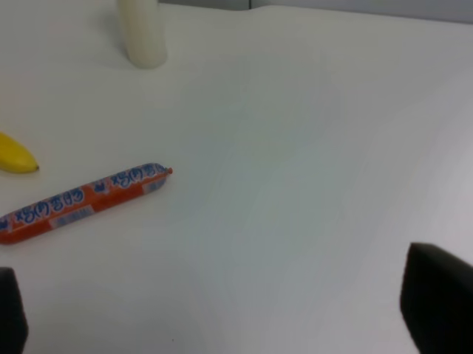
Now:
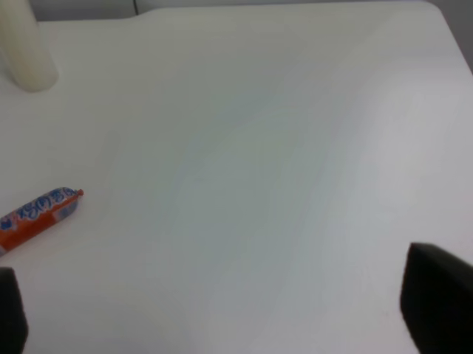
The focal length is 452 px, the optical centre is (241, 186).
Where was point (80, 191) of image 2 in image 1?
[170, 169]
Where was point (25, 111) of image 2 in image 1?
[132, 86]
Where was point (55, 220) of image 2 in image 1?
[143, 192]
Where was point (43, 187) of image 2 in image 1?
[136, 159]
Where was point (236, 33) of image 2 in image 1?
[346, 40]
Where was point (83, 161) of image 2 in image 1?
[176, 142]
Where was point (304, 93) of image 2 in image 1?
[407, 111]
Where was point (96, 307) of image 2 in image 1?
[166, 282]
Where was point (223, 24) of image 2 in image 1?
[334, 29]
